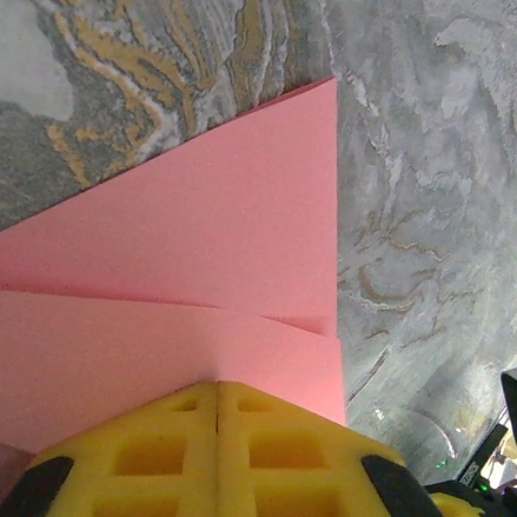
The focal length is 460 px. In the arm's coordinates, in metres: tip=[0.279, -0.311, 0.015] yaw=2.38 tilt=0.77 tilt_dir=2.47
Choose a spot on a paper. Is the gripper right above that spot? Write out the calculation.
Paper: at (19, 370)
Going straight down, the gripper lands at: (210, 406)
Error right in the image ≈ -0.035 m
Error up in the image ≈ 0.028 m
Image right, in the arm's axes = (cos(yaw), sin(yaw)) = (cos(2.38), sin(2.38)) = (-0.724, 0.690)
Image up, in the arm's axes = (-sin(yaw), cos(yaw)) = (-0.690, -0.724)
Move = error right × image right + error up × image up = -0.035 × (-0.724, 0.690) + 0.028 × (-0.690, -0.724) = (0.006, -0.044) m
Goal = tip + move = (0.279, -0.311) + (0.006, -0.044) = (0.285, -0.355) m
Distance to move = √(0.006² + (-0.044)²) = 0.044 m
Lined up (within 0.02 m)? 0.044 ≥ 0.02, so no
